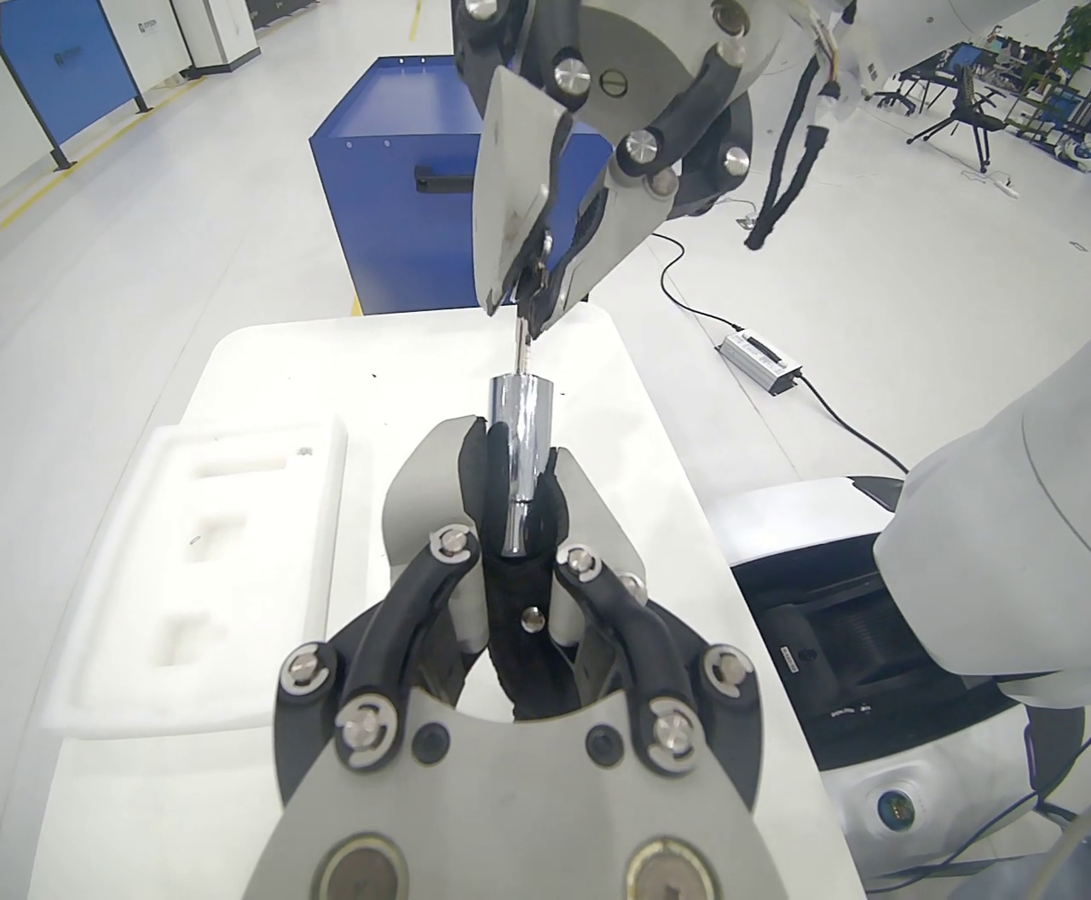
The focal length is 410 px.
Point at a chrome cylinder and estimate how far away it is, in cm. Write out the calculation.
Location: (521, 401)
Edges: (514, 556), (522, 373)
Size in the image = √((522 - 514)² + (556 - 373)²) = 183 px
Actual size ≈ 5.0 cm
Depth = focal length · actual size / size in the image = 410 · 5.0 / 183 = 11.2 cm
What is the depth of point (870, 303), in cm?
179.5
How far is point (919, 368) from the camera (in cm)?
153.7
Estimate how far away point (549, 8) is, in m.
0.09
